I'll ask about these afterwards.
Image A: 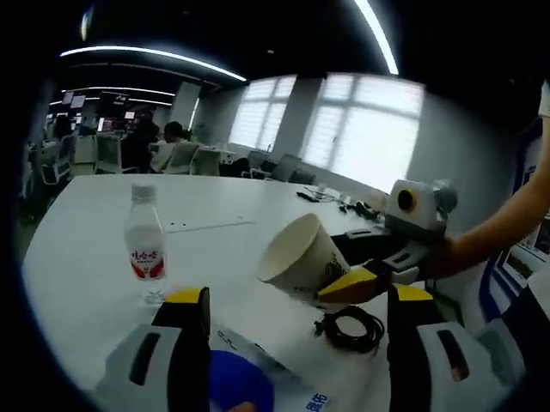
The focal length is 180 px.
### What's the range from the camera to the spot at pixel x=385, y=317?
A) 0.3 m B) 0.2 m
A

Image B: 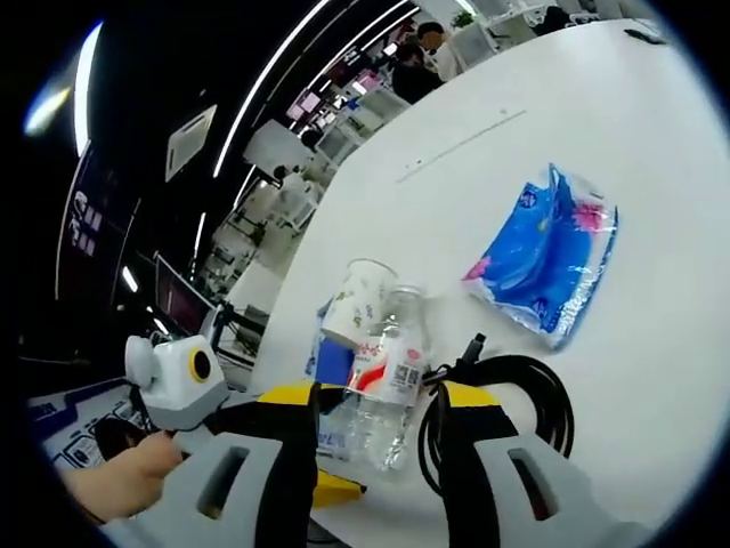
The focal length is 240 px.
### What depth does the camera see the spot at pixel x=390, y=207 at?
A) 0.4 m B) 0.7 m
A

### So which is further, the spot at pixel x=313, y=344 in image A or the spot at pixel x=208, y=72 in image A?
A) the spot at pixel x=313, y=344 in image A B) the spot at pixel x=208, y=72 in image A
B

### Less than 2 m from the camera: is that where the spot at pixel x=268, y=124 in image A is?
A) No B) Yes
A

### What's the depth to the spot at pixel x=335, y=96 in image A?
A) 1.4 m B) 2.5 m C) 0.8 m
B

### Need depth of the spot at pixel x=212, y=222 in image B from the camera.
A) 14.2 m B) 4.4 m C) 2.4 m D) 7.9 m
B

